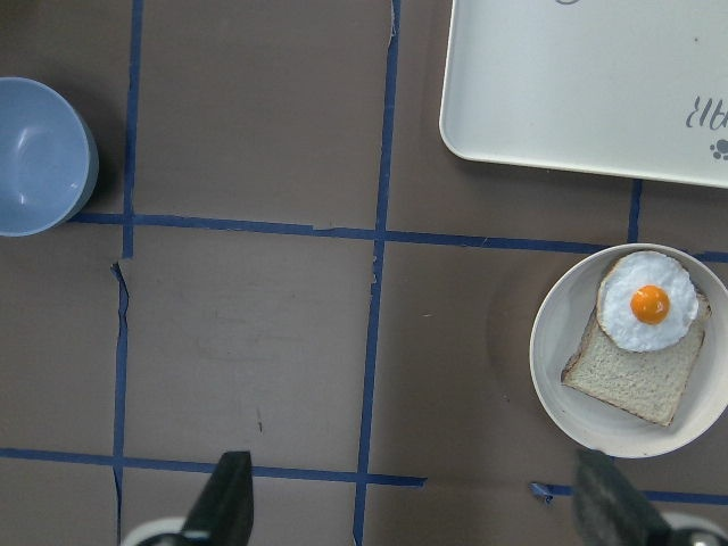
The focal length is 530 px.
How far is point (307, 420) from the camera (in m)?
0.516
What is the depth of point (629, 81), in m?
0.492
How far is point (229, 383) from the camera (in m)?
0.514
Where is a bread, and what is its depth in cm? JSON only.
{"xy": [643, 383], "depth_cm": 49.1}
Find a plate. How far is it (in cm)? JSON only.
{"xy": [597, 425], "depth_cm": 50.3}
